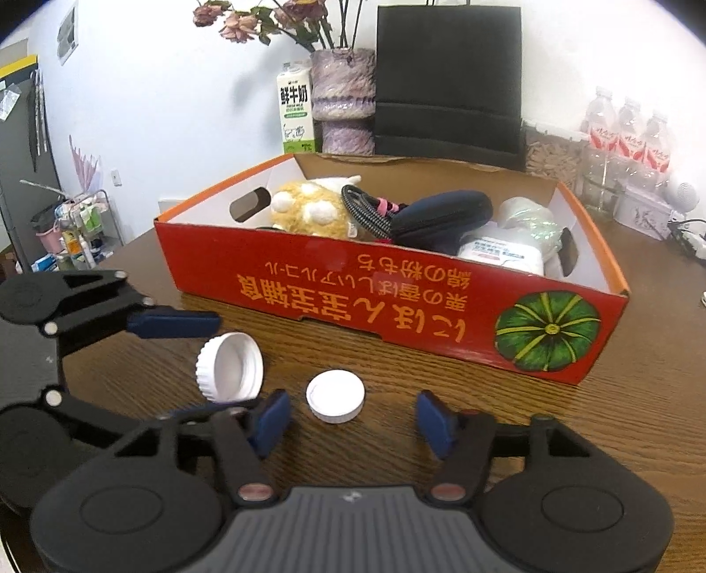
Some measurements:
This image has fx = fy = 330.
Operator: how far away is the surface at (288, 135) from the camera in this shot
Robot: 613mm
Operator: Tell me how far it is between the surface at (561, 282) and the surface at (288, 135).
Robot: 654mm
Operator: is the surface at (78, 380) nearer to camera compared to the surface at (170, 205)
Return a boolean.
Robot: True
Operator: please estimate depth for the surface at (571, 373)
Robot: 164mm
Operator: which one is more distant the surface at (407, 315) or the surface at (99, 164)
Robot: The surface at (99, 164)
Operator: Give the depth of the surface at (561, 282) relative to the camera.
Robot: 133mm
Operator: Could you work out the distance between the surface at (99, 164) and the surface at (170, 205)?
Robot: 699mm
